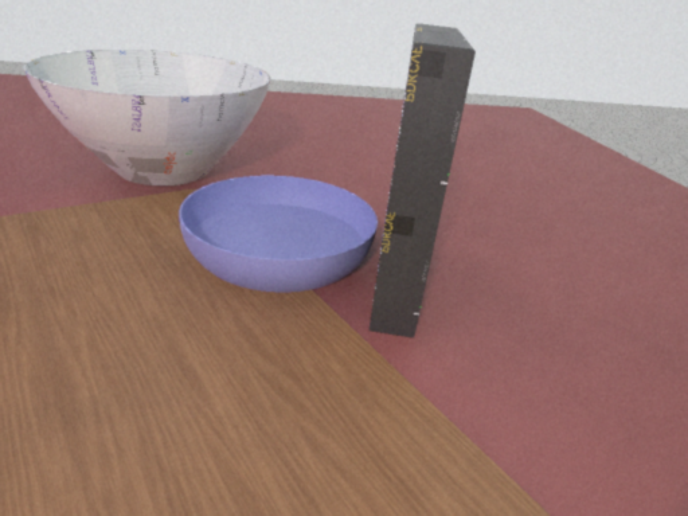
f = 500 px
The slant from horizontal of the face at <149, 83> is 61°.
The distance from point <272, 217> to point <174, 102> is 98 mm.
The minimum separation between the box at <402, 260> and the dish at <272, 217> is 4 mm.
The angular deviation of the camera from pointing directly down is 60°.
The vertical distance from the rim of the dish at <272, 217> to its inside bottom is 20 mm.
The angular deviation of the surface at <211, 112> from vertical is 21°.
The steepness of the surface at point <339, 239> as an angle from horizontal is 0°.
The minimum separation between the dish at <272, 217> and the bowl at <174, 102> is 36 mm.
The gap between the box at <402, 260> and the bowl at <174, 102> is 119 mm.
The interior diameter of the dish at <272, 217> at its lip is 121 mm.
